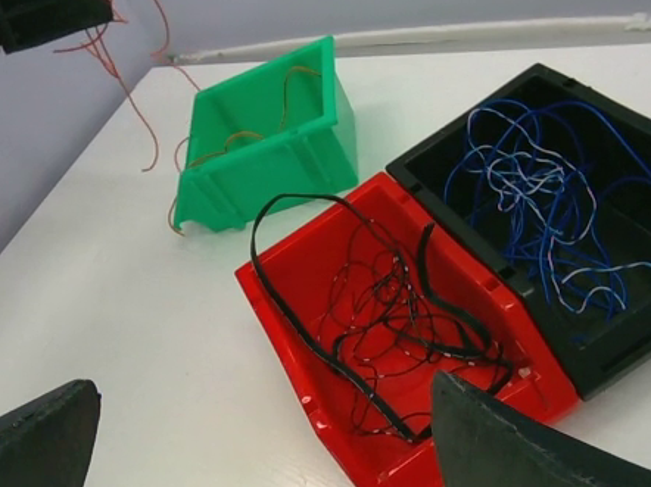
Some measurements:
For alignment with the black bin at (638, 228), would you move the gripper left or right?
right
Would a 110 mm advance of the TCP along its approach vector fall short of the black bin? Reply YES or NO.
YES.
